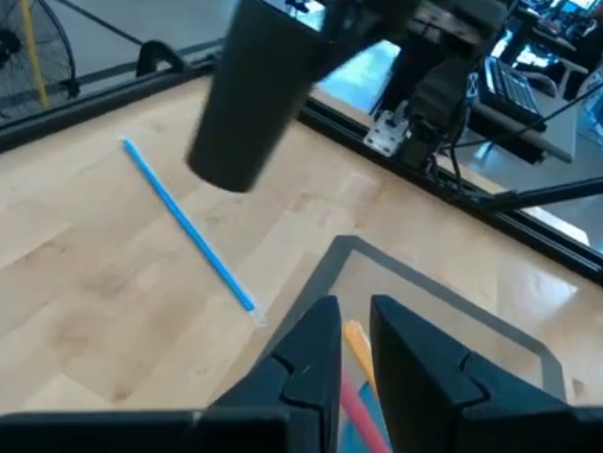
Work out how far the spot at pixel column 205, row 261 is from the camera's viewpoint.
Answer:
436 millimetres
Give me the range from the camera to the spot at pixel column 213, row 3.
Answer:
4006 millimetres
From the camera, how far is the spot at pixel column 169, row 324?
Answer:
370 millimetres
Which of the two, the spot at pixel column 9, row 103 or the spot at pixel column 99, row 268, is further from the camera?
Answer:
the spot at pixel column 9, row 103
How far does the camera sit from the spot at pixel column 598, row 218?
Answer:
3215 millimetres
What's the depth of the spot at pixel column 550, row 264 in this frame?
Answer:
691 millimetres
